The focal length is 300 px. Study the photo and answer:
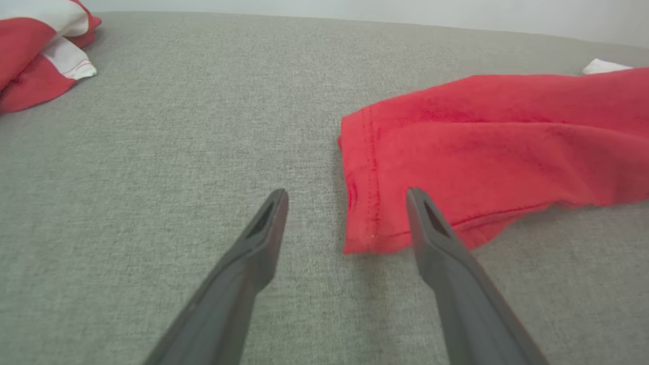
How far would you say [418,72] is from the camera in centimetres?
25.5

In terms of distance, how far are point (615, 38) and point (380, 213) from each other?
0.799 meters

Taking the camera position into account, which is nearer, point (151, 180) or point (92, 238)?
point (92, 238)

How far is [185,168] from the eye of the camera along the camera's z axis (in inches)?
6.81

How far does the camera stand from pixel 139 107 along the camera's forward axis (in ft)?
0.675

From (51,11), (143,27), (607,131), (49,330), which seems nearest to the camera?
(49,330)

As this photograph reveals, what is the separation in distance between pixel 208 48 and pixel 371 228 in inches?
9.05

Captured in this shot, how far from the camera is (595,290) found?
0.455 ft

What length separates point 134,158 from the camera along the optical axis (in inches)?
6.96

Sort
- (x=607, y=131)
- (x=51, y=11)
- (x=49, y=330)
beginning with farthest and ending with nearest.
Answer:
(x=51, y=11), (x=607, y=131), (x=49, y=330)

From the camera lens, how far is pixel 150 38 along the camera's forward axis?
0.926 feet

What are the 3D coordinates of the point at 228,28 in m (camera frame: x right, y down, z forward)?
(-0.093, -0.151, 0.300)

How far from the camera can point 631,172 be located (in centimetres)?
14.4

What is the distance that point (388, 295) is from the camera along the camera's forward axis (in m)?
0.134

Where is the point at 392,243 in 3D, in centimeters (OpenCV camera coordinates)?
(3.1, 2.7, 12.9)

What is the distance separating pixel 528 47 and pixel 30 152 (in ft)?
1.509

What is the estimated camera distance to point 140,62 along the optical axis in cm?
24.8

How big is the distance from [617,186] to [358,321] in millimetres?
160

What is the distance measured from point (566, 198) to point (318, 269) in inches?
4.93

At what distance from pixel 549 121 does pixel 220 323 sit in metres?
0.185

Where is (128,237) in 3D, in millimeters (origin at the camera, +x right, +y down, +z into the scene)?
(-94, 27, 146)

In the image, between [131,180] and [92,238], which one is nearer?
[92,238]

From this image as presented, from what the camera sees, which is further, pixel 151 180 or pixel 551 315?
pixel 151 180
